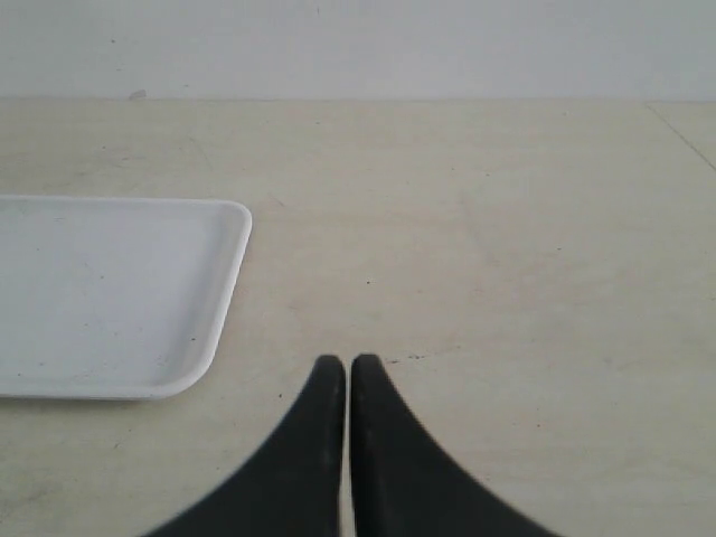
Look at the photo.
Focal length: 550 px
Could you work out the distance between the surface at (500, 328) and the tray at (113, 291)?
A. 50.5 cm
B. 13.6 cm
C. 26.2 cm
C
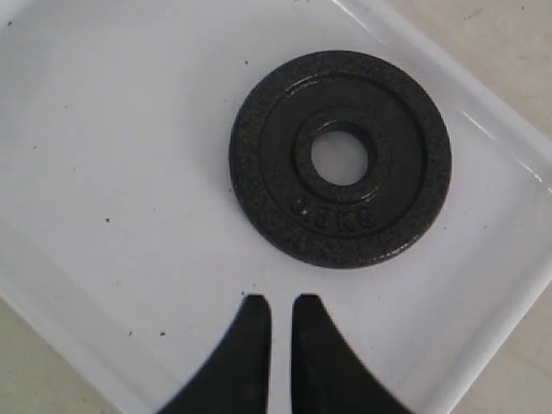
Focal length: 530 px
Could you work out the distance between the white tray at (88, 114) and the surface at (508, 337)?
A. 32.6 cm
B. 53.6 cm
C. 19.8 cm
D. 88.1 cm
C
